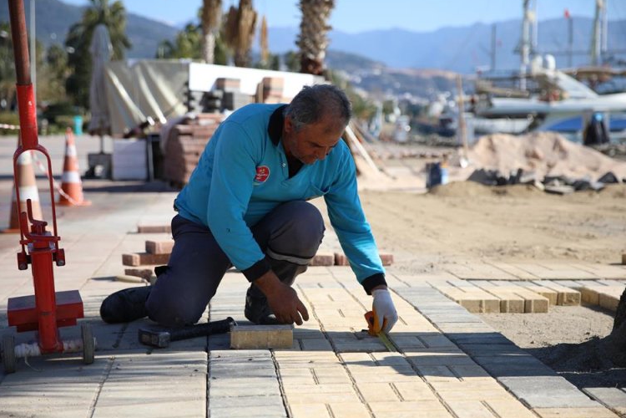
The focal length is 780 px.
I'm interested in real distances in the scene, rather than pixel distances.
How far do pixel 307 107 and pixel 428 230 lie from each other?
6.16 meters

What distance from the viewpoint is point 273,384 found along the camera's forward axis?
3165 mm

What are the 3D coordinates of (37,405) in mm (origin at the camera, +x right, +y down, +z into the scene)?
(-1046, 745, 2970)

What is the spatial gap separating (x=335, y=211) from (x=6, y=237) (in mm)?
5192

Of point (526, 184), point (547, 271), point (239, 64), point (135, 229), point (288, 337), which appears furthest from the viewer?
point (239, 64)

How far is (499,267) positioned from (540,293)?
126 centimetres

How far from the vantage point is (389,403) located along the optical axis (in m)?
2.98

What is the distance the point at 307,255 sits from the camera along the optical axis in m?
4.07

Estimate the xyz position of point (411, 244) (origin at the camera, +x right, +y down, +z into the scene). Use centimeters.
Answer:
(102, 37, 815)

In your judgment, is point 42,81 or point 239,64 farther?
point 42,81

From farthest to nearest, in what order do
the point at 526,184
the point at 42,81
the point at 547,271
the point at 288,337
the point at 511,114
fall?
1. the point at 42,81
2. the point at 511,114
3. the point at 526,184
4. the point at 547,271
5. the point at 288,337

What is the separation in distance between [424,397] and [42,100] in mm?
72802

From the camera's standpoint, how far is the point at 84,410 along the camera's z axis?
2899 millimetres

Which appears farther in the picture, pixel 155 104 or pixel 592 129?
pixel 592 129

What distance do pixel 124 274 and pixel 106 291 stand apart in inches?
20.6

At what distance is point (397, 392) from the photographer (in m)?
3.11

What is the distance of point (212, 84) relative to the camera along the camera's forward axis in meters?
16.0

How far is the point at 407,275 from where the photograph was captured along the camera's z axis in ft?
19.8

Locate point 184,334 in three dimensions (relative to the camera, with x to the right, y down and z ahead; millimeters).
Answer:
(-640, 624, 3895)

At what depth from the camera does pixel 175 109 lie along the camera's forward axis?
19079 millimetres

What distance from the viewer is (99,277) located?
5801 millimetres

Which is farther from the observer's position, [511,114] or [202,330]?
[511,114]

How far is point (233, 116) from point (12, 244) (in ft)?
15.1
